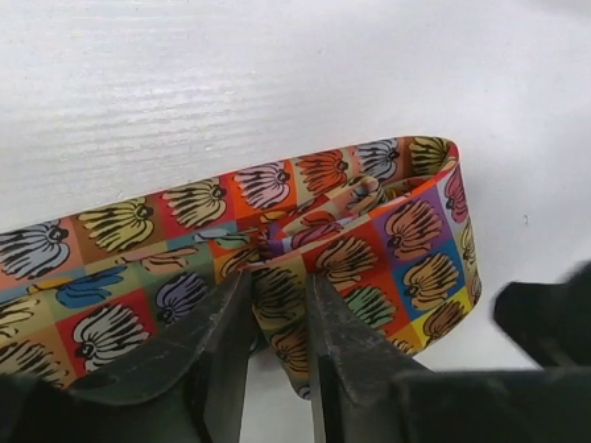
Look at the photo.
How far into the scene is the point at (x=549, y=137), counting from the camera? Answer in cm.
25.2 centimeters

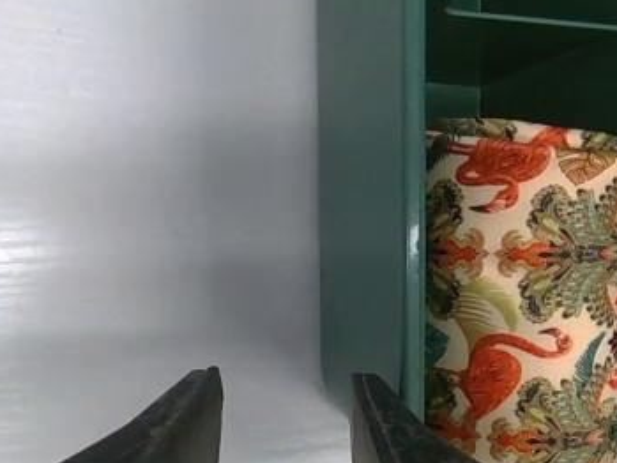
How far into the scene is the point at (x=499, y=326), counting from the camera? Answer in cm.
13.8 centimeters

